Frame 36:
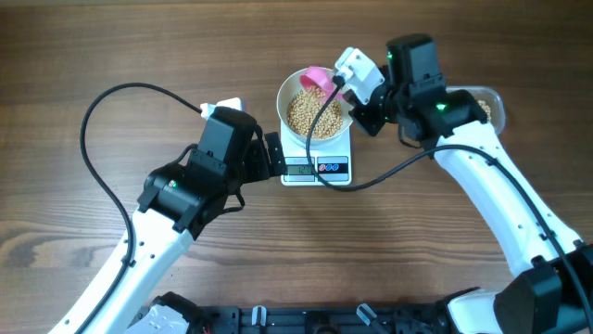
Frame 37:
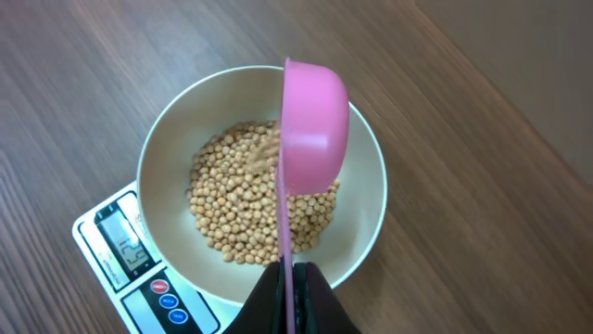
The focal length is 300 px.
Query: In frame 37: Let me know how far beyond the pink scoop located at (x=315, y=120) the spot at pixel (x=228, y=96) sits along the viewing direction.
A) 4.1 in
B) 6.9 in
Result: A
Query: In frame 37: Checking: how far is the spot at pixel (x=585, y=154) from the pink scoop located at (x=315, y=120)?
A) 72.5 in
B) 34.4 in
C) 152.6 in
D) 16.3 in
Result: D
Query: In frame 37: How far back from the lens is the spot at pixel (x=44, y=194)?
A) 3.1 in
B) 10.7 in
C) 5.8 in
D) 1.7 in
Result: B
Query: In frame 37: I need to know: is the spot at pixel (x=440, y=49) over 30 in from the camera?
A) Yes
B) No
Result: B
